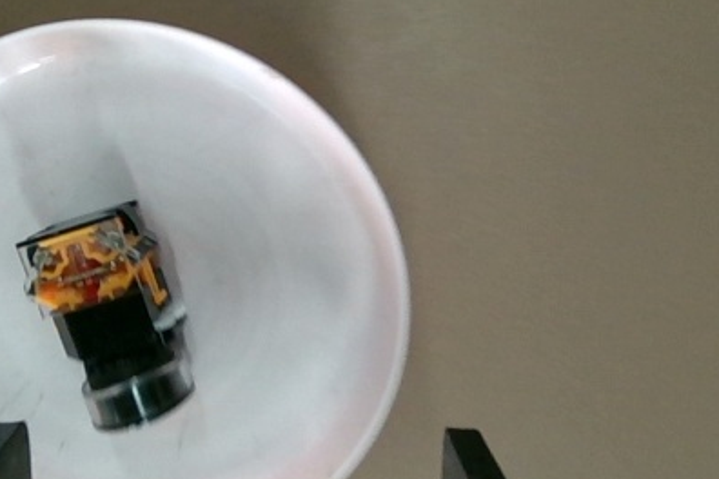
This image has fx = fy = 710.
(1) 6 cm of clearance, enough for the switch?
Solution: Yes.
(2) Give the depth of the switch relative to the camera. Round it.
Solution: About 21 cm.
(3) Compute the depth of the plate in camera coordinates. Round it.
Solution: About 23 cm.
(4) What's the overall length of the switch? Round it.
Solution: About 6 cm.
